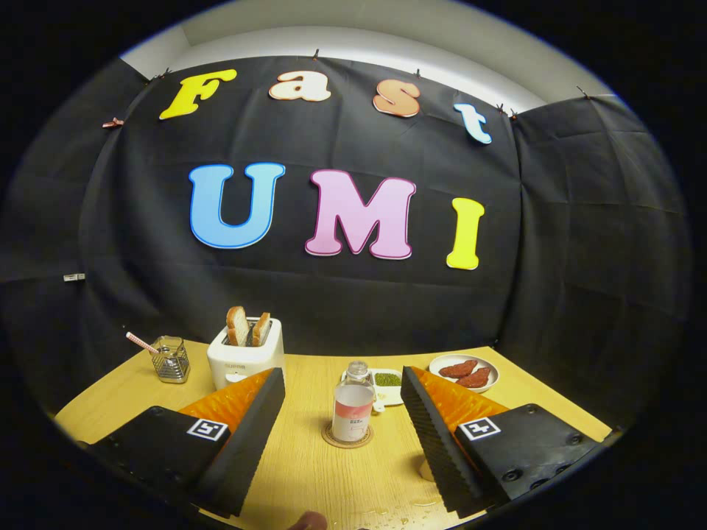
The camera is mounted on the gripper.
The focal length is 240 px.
Q: Is the surface at x=451, y=271 nearer than 1 meter to the camera or not? Write 1 for yes and 0 for no.
A: 1
Q: The small square black-and-white marker tag at x=207, y=429 closer than the surface at x=233, y=371? Write 1 for yes and 0 for no.
A: 1
Q: Do you think the surface at x=280, y=348 or the surface at x=395, y=223 is closer to the camera?
A: The surface at x=280, y=348.
